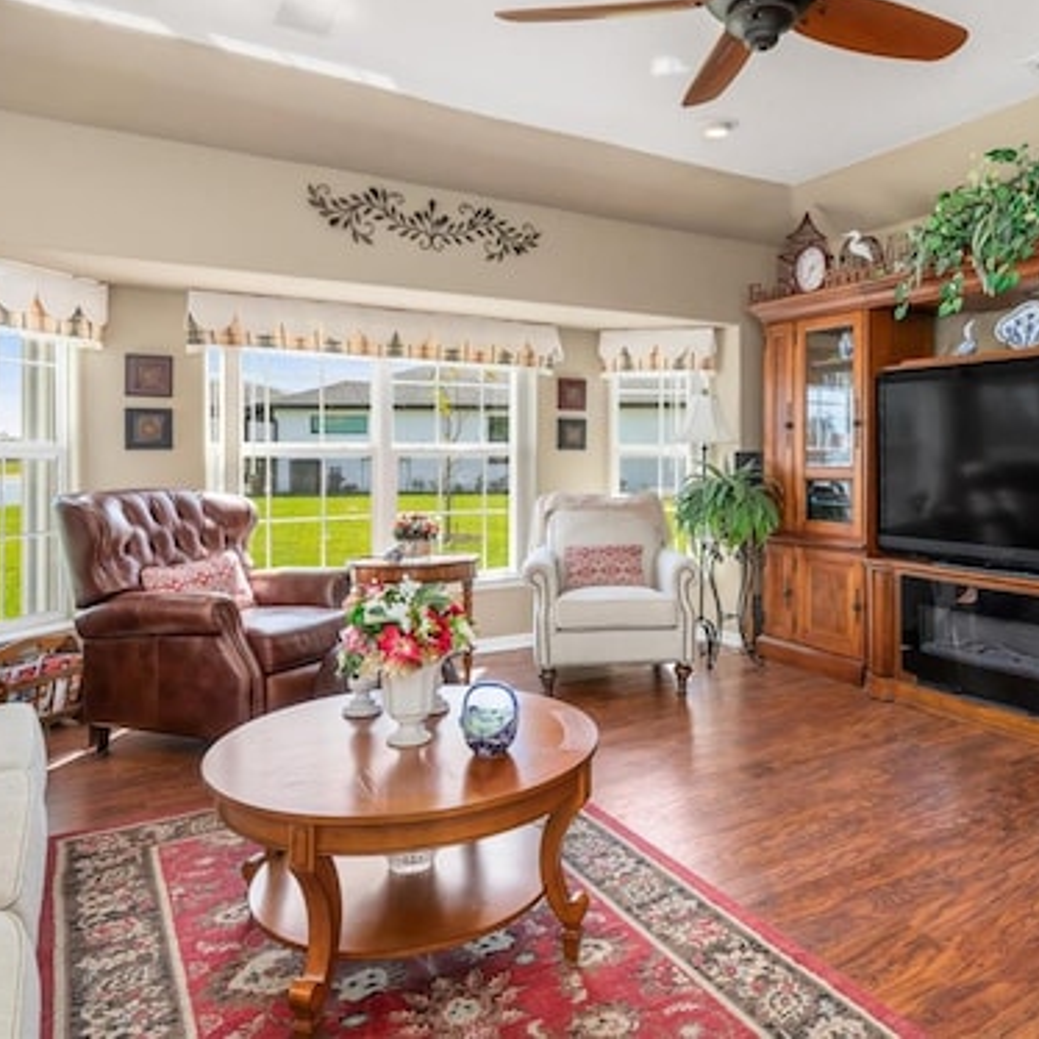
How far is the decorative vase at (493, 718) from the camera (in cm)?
221.5
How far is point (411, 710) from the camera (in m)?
2.354
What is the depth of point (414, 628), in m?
2.361
